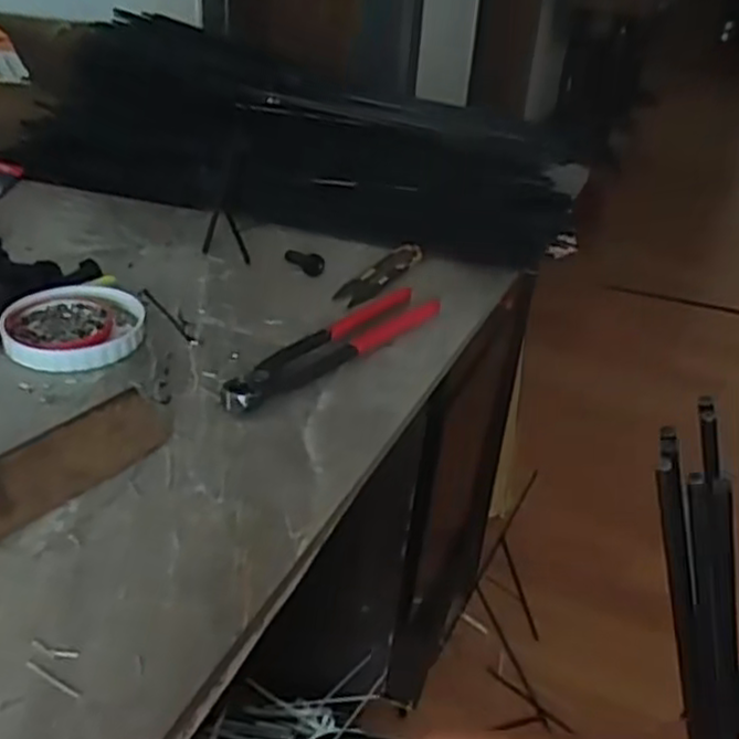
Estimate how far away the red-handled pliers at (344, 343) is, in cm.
55.5
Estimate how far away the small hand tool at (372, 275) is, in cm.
66.2
